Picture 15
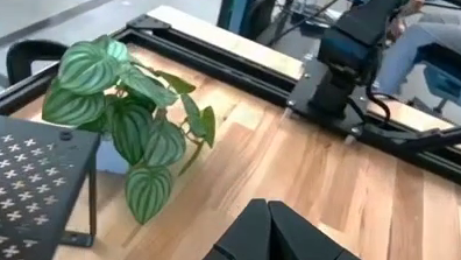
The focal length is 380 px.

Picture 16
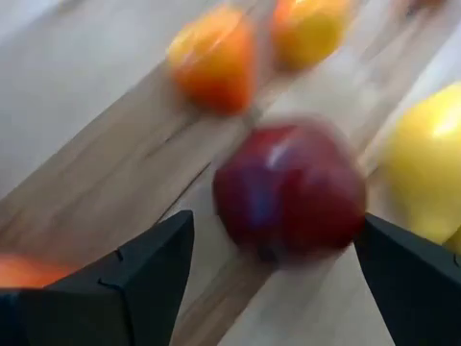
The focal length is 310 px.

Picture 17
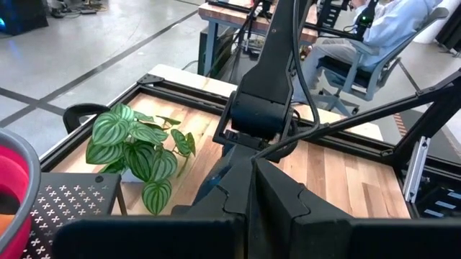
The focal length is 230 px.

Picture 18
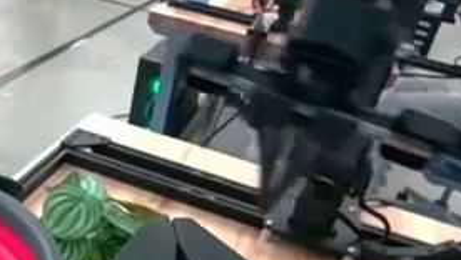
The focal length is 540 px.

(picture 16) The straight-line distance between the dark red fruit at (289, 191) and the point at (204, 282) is 4.9cm.
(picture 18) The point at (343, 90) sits 37.3cm from the camera.
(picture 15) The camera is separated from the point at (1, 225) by 21.8cm.
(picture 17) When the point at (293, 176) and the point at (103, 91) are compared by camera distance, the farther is the point at (103, 91).
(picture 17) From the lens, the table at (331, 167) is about 57.1cm away.
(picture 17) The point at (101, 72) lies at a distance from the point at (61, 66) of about 37.8cm.
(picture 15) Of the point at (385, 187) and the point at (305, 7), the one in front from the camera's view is the point at (385, 187).
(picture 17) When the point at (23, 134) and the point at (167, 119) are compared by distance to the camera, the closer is the point at (167, 119).
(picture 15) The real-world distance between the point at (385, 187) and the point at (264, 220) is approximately 50.1cm.
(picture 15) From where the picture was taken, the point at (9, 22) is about 222.5cm away.
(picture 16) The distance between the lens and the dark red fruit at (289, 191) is 9.0cm.
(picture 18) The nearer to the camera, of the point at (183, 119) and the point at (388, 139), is the point at (388, 139).
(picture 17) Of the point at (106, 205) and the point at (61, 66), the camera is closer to the point at (106, 205).
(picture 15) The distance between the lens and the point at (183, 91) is 49.3cm.
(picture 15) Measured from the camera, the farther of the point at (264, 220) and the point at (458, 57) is the point at (458, 57).
